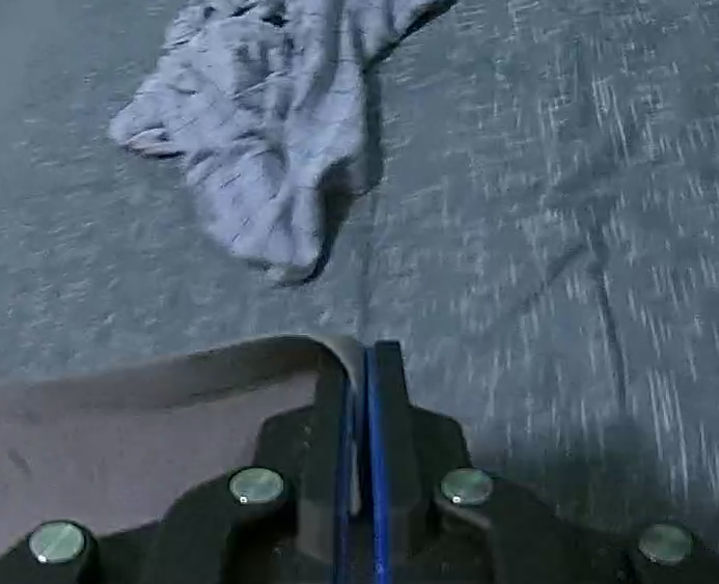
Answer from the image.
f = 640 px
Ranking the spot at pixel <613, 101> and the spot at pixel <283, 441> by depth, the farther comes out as the spot at pixel <613, 101>.
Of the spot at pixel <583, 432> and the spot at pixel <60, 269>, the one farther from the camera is the spot at pixel <60, 269>.
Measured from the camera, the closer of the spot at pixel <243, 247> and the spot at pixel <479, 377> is the spot at pixel <479, 377>.
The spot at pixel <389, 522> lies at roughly 0.081m from the camera.
